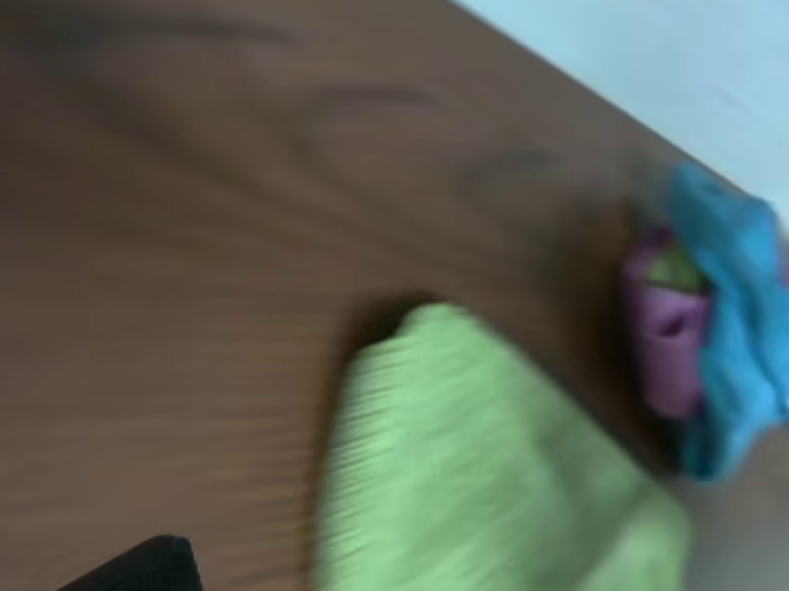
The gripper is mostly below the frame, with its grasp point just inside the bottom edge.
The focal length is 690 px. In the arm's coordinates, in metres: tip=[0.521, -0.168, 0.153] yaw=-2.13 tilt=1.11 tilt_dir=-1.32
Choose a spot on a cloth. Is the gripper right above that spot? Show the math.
Cloth: at (506, 539)
Where the gripper would land: (19, 525)
Gap right in the image ≈ 0.220 m
Gap up in the image ≈ -0.011 m
Image right, in the arm's axes = (cos(yaw), sin(yaw)) = (cos(-2.13), sin(-2.13)) = (-0.531, -0.848)
Image up, in the arm's axes = (-sin(yaw), cos(yaw)) = (0.848, -0.531)
Move = gap right × image right + gap up × image up = 0.220 × (-0.531, -0.848) + (-0.011) × (0.848, -0.531) = (-0.126, -0.181) m
New position = tip + move = (0.521, -0.168) + (-0.126, -0.181) = (0.395, -0.349) m
Distance to move = √((-0.126)² + (-0.181)²) = 0.221 m
Lined up (within 0.02 m)? 0.221 ≥ 0.02, so no
